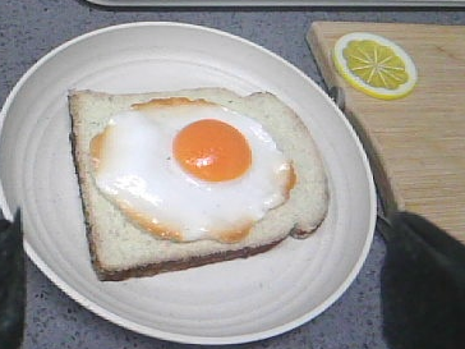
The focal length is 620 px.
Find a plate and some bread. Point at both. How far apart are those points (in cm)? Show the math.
Plate: at (239, 301), depth ≈ 30.3 cm
Bread: at (125, 252), depth ≈ 29.0 cm
Difference across the image ≈ 5.9 cm
Depth difference = 30.3 - 29.0 = 1.3 cm
Total distance = √(difference across the image² + depth difference²) = √(5.9² + 1.3²) = 6.0 cm
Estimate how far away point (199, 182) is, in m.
0.316
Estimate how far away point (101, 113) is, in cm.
33.5
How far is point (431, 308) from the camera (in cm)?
9.1
